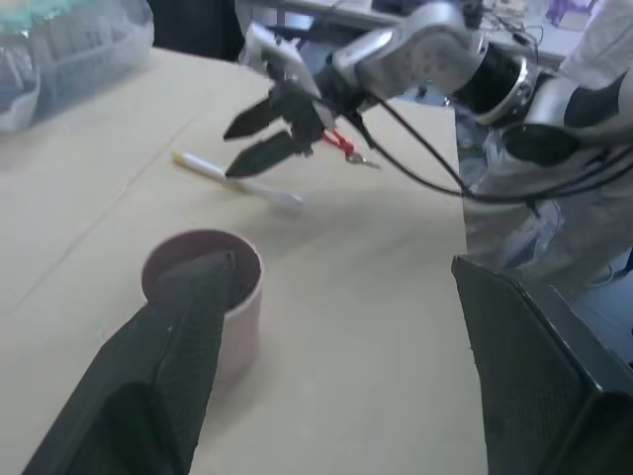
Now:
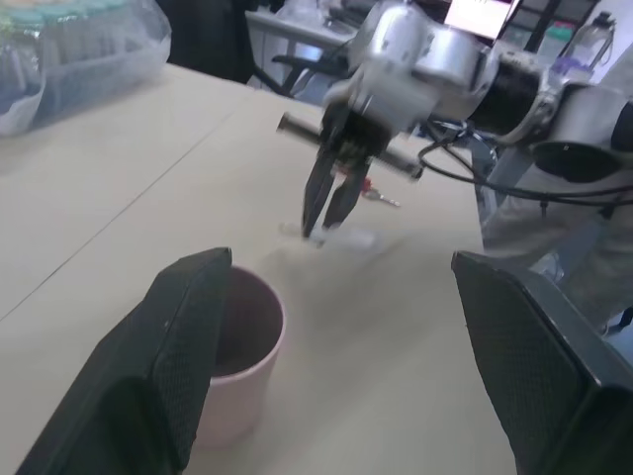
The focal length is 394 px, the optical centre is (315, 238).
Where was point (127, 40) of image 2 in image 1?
[112, 29]
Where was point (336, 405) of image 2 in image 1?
[322, 347]
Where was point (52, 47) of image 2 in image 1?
[43, 44]
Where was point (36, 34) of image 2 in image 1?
[25, 33]
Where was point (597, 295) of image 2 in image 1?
[595, 241]
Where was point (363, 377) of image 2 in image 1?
[346, 323]
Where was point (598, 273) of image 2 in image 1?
[595, 220]
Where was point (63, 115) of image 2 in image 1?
[61, 108]
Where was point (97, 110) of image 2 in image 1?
[92, 100]
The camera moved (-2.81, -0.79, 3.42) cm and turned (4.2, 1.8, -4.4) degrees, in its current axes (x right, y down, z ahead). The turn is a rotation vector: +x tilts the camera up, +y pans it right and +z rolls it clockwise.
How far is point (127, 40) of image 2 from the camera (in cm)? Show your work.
Same point in image 1: (112, 29)
Lens distortion: small
Without the rotation = (112, 29) rotated by (-4.2, -1.8, 4.4) degrees = (119, 47)
Shift in x = 119 - 127 = -8 px, too small to triangulate
Estimated depth ≈ 55.2 cm
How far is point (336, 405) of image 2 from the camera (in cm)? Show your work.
Same point in image 1: (322, 347)
Lens distortion: small
Without the rotation = (322, 347) rotated by (-4.2, -1.8, 4.4) degrees = (300, 379)
Shift in x = 300 - 336 = -36 px
Pixels from centre = 300 - 315 = -15 px
Depth = (focal length * move right - pixels from centre * move ahead) / shift = (394 * (-2.81) - (-15) * 3.42) / (-36) = (-1107.14 - (-51.3)) / (-36) = -1055.84 / (-36) = 29.3 cm
